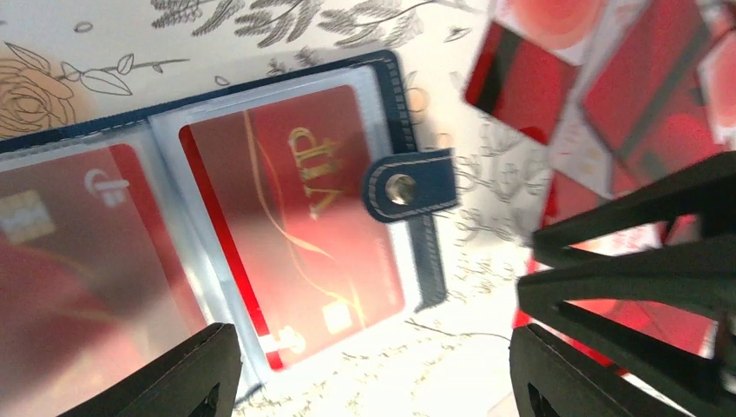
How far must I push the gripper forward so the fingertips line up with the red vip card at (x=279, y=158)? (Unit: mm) ~38 millimeters
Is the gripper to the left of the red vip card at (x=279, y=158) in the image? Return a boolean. false
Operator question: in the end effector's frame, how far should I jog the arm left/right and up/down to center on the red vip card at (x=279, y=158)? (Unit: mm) 30 millimeters to the left, 36 millimeters up
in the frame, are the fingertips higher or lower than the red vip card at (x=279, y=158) lower
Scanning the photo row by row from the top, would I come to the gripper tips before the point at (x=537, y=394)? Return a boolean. true
